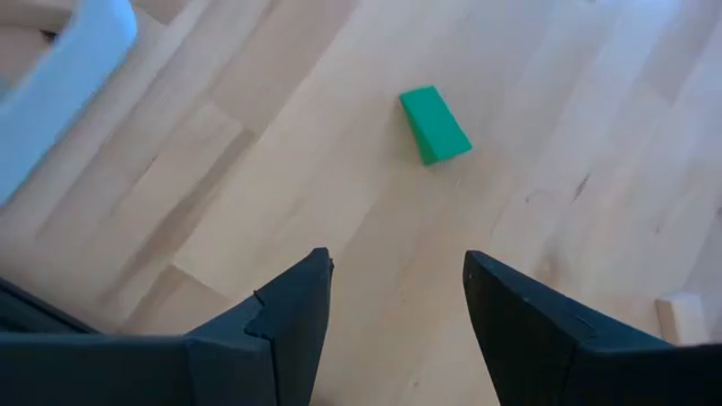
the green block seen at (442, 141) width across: 33 mm
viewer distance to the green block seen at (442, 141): 267 mm
